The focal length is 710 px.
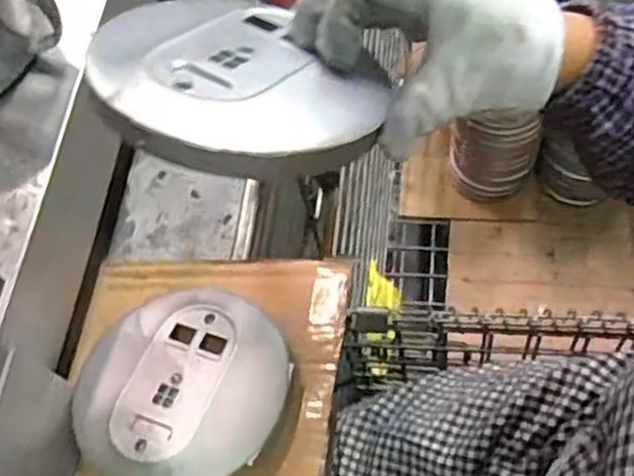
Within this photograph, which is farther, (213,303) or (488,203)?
(488,203)

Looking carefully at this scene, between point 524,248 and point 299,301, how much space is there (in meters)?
0.751

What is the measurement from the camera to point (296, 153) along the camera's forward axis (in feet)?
0.949

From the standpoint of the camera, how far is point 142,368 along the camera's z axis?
455 mm

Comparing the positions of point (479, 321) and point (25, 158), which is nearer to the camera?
point (25, 158)

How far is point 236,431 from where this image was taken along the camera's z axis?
1.388ft

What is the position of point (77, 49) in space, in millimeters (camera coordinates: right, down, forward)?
(-171, -134, 523)

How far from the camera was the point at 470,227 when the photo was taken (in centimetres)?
116.8

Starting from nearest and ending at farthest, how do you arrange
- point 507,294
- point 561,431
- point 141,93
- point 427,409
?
point 141,93, point 561,431, point 427,409, point 507,294

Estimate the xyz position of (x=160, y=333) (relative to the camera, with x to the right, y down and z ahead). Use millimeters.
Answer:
(-101, 62, 465)

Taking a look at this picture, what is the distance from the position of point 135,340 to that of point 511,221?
827mm

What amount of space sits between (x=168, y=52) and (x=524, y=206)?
0.936 meters

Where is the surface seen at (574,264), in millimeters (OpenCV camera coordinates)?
(414, 43, 1122)

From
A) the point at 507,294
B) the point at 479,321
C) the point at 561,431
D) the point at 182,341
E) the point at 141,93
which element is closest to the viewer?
the point at 141,93

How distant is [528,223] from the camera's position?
1159mm

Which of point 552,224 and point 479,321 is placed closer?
point 479,321

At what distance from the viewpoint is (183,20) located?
0.343 m

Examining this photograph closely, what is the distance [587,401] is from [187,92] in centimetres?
41.0

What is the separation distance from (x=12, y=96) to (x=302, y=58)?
263mm

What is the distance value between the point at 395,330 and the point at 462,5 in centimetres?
52.4

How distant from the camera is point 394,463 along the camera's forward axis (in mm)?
648

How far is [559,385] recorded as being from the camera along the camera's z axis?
1.864ft

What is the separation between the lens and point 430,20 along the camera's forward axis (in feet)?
1.061
